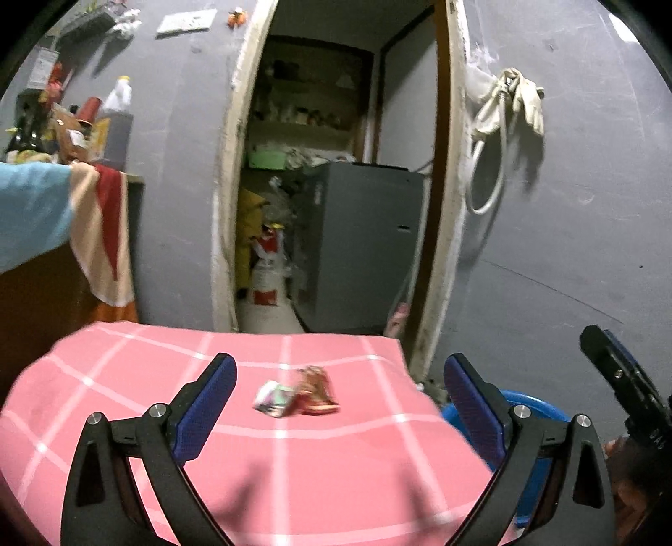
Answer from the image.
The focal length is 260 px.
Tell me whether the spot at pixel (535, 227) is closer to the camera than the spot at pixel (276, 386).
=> No
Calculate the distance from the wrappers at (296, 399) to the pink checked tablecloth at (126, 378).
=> Around 18.7 centimetres
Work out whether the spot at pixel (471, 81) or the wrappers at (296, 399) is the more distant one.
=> The spot at pixel (471, 81)
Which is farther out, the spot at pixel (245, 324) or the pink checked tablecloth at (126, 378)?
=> The spot at pixel (245, 324)
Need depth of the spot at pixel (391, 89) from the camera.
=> Around 139.4 centimetres
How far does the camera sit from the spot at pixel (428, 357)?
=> Around 94.8 centimetres
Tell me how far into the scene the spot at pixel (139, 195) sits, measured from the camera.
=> Around 48.6 centimetres
